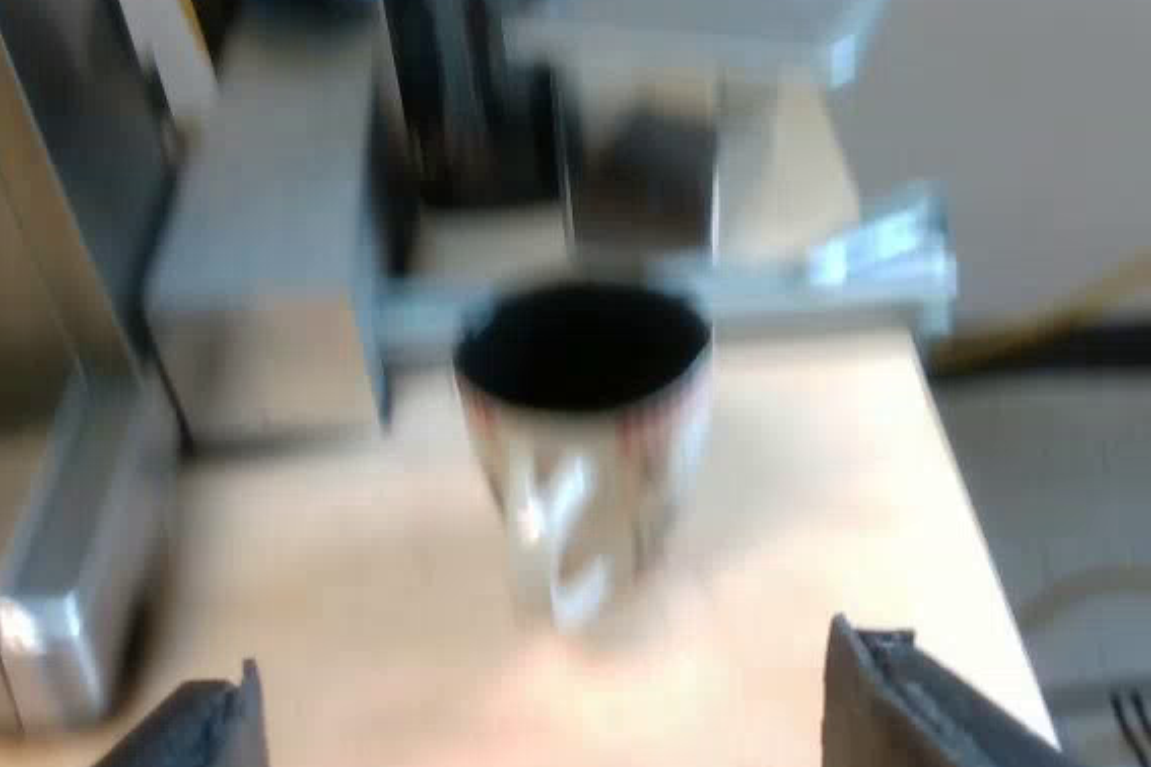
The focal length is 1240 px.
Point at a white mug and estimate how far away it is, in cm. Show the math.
Location: (585, 376)
Edge pixels: (561, 283), (646, 567)
Span in pixels = √((646 - 561)² + (567 - 283)²) = 296 px
True span ≈ 10.1 cm
Distance from the camera = focal length · true span / span in pixels = 1240 · 10.1 / 296 = 42.3 cm
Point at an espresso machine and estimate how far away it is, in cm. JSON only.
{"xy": [17, 421], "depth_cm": 46.0}
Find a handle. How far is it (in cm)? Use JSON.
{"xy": [538, 514], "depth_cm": 36.8}
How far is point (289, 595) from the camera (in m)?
0.460
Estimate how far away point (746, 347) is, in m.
0.535
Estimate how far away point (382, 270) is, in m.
0.540
